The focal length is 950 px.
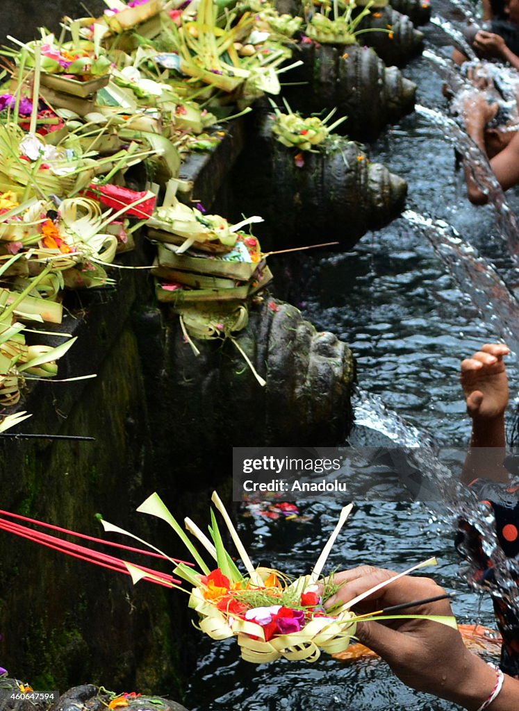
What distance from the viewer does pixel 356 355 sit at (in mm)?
5234

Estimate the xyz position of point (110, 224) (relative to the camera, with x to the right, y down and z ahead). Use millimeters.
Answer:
(-485, -427, 3084)

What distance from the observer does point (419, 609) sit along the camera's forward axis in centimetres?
228

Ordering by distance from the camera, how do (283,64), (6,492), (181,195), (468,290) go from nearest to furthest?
(6,492) → (181,195) → (468,290) → (283,64)

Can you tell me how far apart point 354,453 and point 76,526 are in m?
1.65

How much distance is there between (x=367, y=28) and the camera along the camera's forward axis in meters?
8.38

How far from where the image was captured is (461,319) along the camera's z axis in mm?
5504

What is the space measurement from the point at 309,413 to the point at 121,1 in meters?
2.42

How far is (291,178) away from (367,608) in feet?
11.6

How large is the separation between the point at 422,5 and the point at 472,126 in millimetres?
4535

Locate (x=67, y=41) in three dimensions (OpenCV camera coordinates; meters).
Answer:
(-0.97, -1.59, 4.79)

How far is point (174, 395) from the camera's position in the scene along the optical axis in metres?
3.42

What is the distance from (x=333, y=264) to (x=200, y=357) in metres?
2.89

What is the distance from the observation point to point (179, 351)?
337 centimetres

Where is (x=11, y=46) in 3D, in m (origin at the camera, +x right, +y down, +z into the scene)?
(-1.21, -1.50, 4.60)

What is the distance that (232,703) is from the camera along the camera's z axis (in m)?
3.27

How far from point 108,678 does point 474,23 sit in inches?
357

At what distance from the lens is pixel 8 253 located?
267 centimetres

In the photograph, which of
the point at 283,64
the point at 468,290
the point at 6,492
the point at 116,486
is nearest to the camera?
the point at 6,492

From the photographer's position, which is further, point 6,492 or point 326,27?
point 326,27

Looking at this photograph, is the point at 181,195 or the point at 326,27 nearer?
the point at 181,195

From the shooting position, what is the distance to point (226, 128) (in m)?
4.62

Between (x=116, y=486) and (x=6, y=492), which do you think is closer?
(x=6, y=492)
